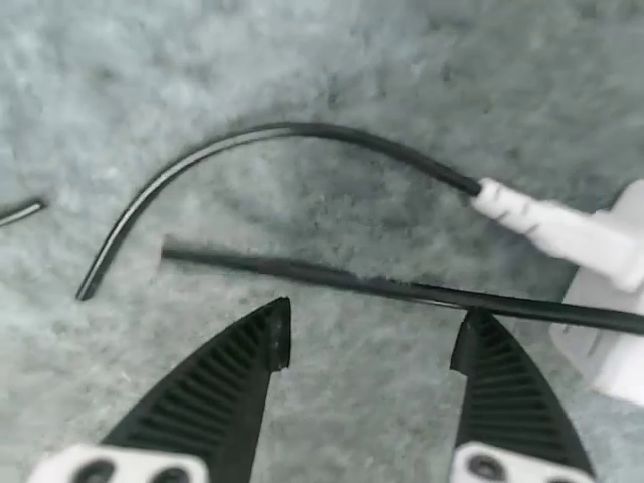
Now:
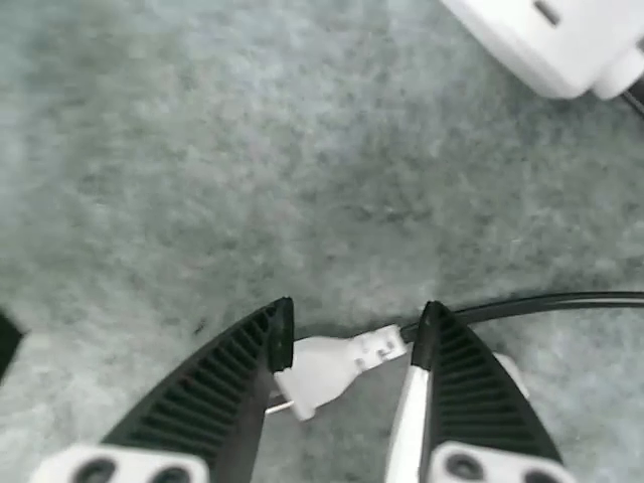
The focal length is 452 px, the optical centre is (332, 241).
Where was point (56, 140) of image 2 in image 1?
out of view
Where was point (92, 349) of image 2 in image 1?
out of view
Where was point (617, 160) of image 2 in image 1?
out of view
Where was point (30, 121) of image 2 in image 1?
out of view
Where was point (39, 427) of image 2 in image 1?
out of view
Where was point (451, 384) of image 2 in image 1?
on the gripper
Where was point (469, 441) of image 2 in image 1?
on the gripper
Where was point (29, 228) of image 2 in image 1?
out of view
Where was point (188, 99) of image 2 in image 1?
out of view
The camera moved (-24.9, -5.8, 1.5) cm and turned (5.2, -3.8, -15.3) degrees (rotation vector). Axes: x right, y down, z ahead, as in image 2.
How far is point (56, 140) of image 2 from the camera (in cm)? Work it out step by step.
Match in image 1: out of view, so can't triangulate
Depth: about 14.0 cm
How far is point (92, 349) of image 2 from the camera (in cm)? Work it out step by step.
Match in image 1: out of view, so can't triangulate
Depth: about 16.1 cm
